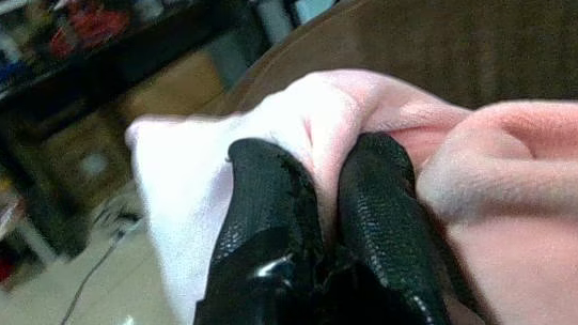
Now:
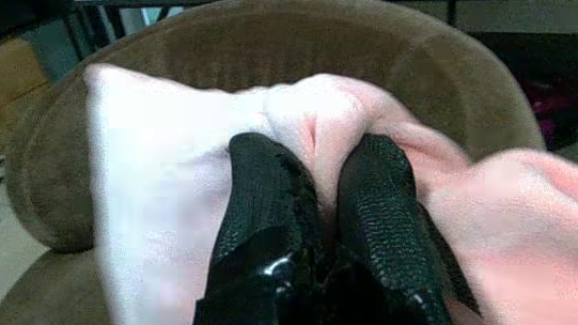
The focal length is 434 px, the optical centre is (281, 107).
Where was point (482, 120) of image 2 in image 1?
out of view
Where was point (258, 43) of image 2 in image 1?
[469, 1]
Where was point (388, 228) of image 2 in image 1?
on the gripper
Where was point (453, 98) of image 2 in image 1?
out of view
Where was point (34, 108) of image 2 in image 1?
[229, 99]
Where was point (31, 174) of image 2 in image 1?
hidden
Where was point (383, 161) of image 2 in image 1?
on the gripper
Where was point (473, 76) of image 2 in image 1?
out of view
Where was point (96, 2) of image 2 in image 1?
out of view
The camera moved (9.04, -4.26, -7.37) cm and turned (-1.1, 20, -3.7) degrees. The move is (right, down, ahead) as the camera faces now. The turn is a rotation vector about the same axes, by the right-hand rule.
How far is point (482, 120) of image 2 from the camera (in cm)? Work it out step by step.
Match in image 1: out of view, so can't triangulate
Estimated depth ≈ 46.6 cm
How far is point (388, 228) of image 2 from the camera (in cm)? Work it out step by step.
Match in image 1: it moves with the camera, so can't triangulate
Estimated depth ≈ 6.2 cm
